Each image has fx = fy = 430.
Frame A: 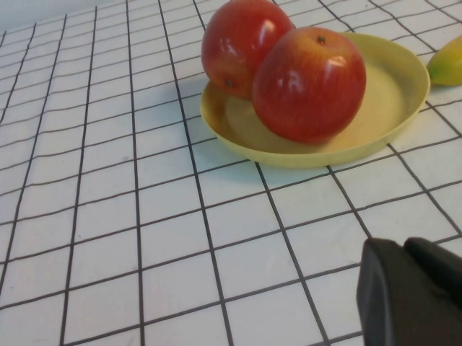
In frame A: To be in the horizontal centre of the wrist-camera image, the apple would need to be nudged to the left.
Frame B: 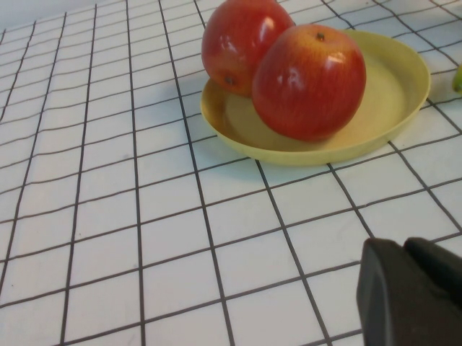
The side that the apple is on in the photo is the right.
